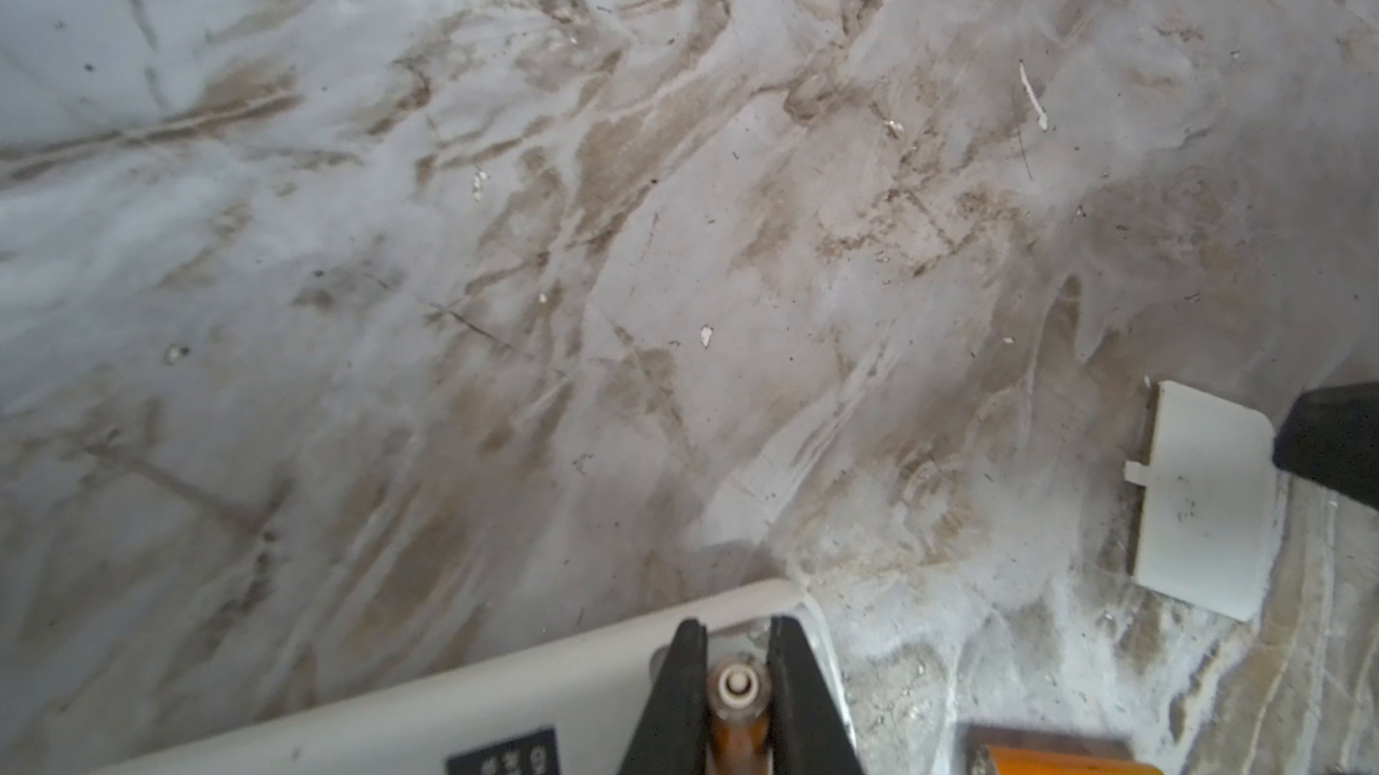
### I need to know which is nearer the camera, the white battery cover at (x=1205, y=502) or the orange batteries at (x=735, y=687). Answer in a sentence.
The white battery cover at (x=1205, y=502) and the orange batteries at (x=735, y=687) differ in depth, and the closer of them is the orange batteries.

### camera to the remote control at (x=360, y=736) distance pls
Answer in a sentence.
The camera sees the remote control at (x=360, y=736) at a depth of 3.6 inches.

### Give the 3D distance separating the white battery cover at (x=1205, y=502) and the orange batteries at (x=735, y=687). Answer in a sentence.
Measured point to point, the white battery cover at (x=1205, y=502) and the orange batteries at (x=735, y=687) are 5.1 inches apart.

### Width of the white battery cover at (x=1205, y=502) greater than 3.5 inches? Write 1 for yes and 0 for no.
0

